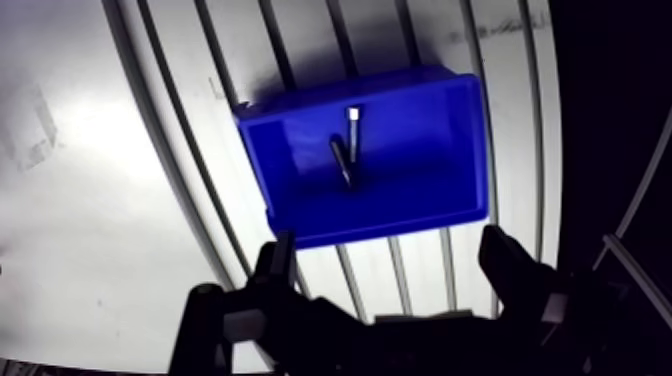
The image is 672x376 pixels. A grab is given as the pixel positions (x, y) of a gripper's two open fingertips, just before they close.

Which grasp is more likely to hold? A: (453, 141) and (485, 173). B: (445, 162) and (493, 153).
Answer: B

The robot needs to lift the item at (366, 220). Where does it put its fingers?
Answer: [[365, 49], [389, 119]]

